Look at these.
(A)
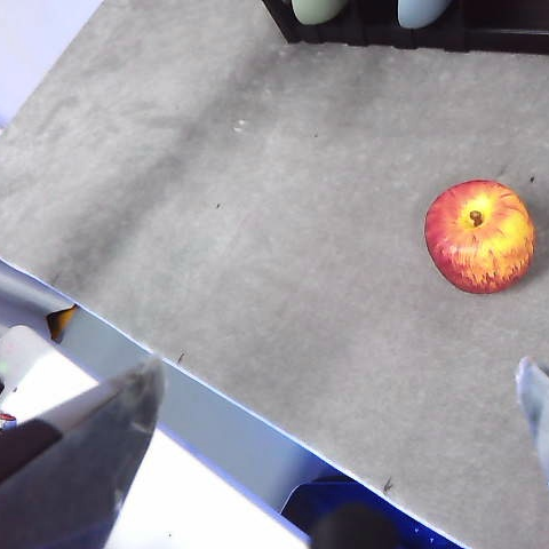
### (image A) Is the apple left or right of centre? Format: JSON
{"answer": "right"}

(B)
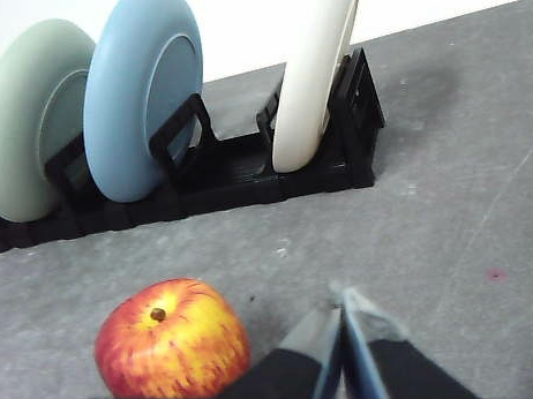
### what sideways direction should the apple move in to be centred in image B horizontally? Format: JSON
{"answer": "right"}

